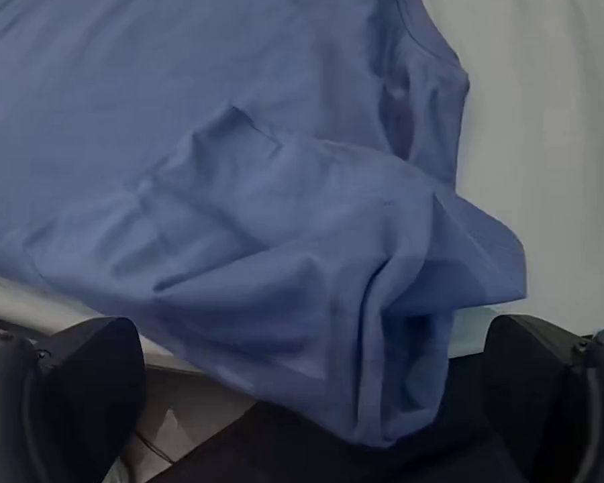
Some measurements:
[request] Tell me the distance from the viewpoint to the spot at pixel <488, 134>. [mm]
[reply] about 183 mm
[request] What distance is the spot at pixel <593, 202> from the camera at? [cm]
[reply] about 16 cm
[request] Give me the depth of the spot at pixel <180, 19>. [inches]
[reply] about 10 in
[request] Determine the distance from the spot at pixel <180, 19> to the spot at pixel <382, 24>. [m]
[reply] about 0.16 m
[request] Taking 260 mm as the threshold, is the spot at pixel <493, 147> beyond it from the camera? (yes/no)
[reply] no
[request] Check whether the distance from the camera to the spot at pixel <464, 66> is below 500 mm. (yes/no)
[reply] yes
